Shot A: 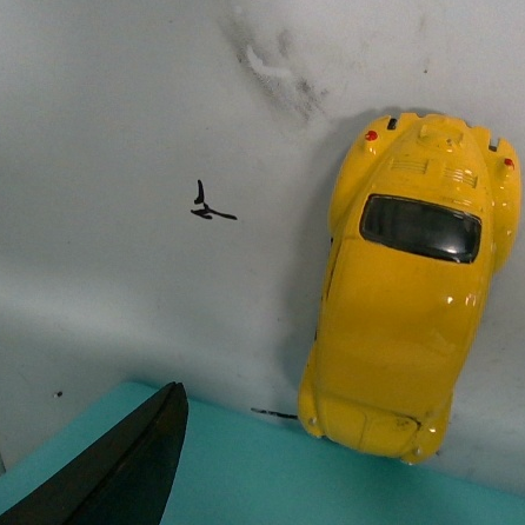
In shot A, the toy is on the right.
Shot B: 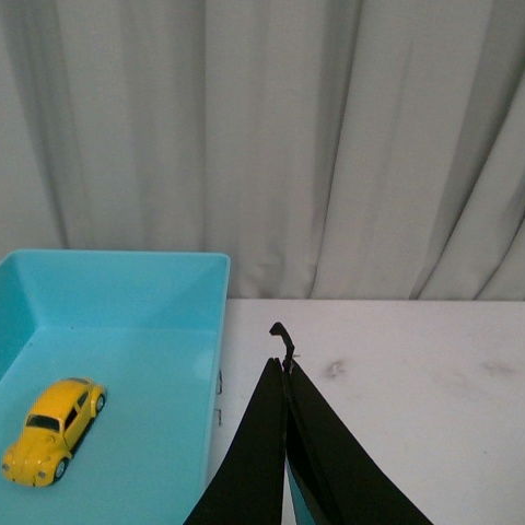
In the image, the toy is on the left.
